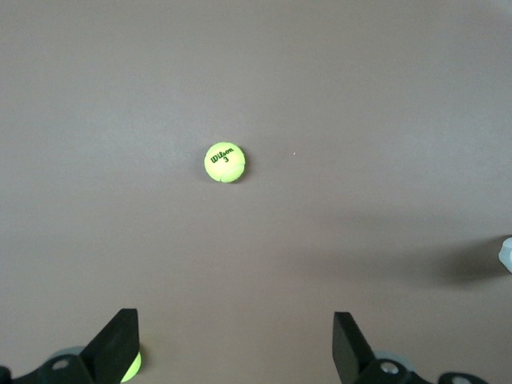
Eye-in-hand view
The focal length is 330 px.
Q1. I want to know the distance between the gripper fingertips and the yellow-green tennis ball at (x=224, y=158). [millimetres] Just the number.
A1. 406

